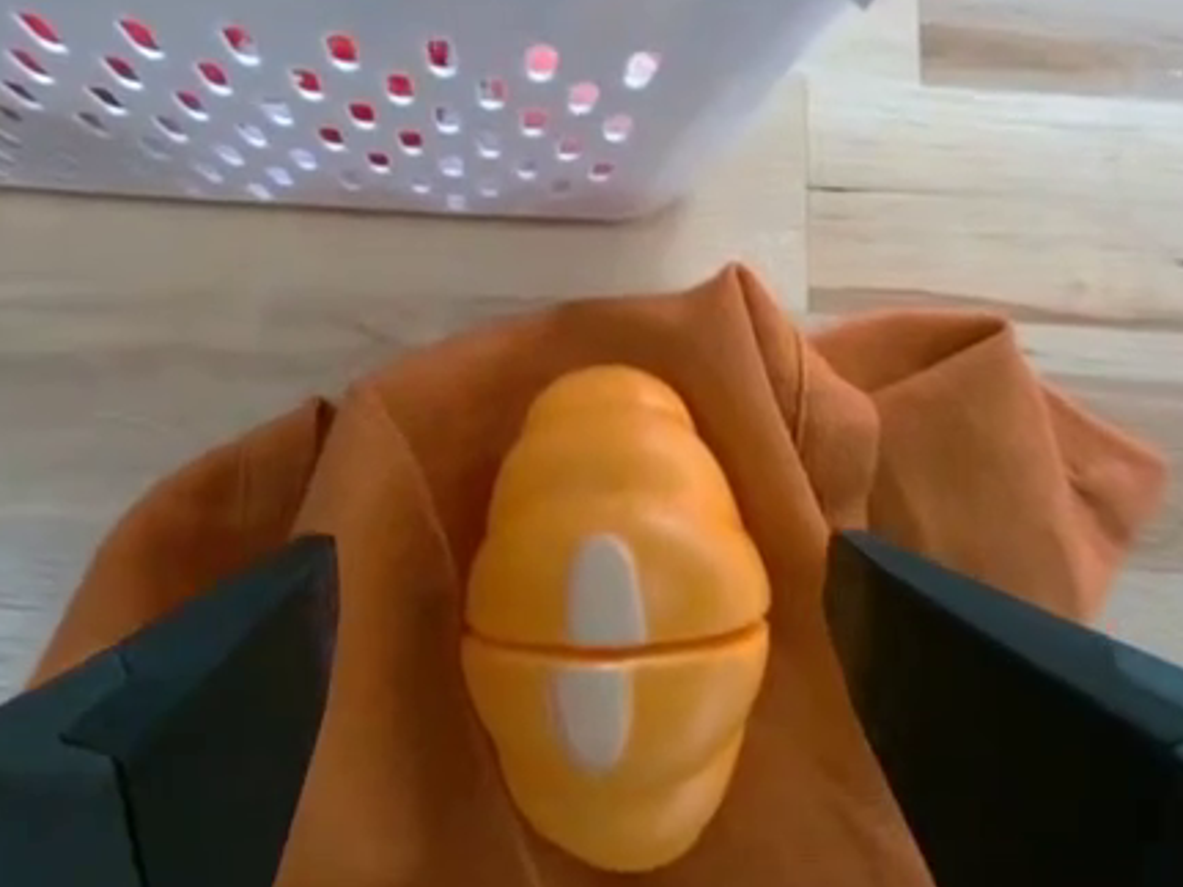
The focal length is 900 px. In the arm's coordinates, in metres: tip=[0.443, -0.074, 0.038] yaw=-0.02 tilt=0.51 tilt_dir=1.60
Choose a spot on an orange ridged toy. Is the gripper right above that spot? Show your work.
Orange ridged toy: at (616, 619)
Going straight down, the gripper lands at: (593, 565)
Gap right in the image ≈ 0.003 m
Gap up in the image ≈ -0.006 m
Image right, in the arm's axes = (cos(yaw), sin(yaw)) = (cos(-0.02), sin(-0.02)) = (1.000, -0.020)
Image up, in the arm's axes = (-sin(yaw), cos(yaw)) = (0.020, 1.000)
Move = gap right * image right + gap up * image up = 0.003 * (1.000, -0.020) + (-0.006) * (0.020, 1.000) = (0.003, -0.006) m
Target = tip + move = (0.443, -0.074) + (0.003, -0.006) = (0.446, -0.080) m
Distance to move = sqrt(0.003^2 + (-0.006)^2) = 0.007 m
Lined up (within 0.02 m)? 0.007 < 0.02, so yes
